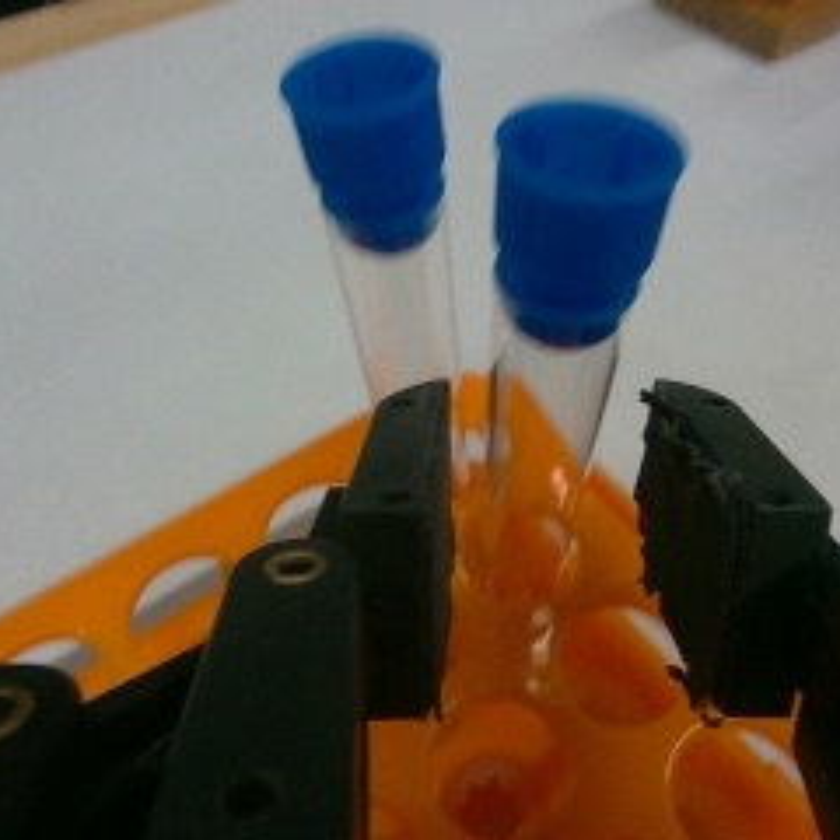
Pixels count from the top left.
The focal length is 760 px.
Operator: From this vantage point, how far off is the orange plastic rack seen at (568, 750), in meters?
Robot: Around 0.101 meters.
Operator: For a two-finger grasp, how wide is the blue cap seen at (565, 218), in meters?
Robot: Around 0.015 meters.
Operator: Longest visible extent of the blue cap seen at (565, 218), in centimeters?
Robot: Around 2.2 centimeters.
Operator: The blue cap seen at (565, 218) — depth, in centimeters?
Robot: Around 6.4 centimeters.
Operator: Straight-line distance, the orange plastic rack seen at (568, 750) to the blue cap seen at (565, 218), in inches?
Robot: Around 2.8 inches.
